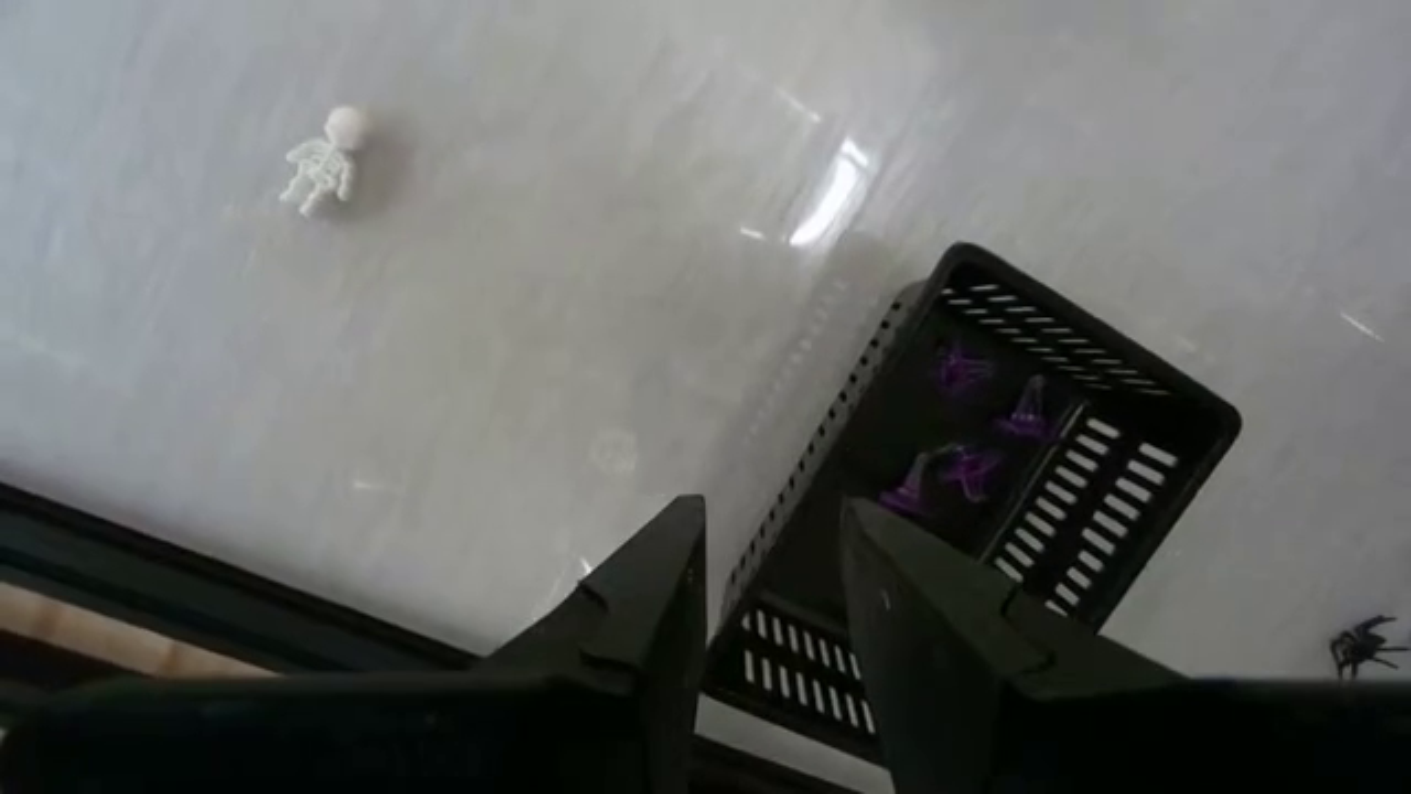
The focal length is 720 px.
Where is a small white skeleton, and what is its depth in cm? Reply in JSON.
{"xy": [320, 157], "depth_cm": 21.5}
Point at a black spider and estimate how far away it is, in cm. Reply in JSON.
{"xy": [1359, 647], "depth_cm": 30.9}
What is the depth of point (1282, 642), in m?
0.31
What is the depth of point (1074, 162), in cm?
24.4
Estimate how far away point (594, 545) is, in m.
0.26
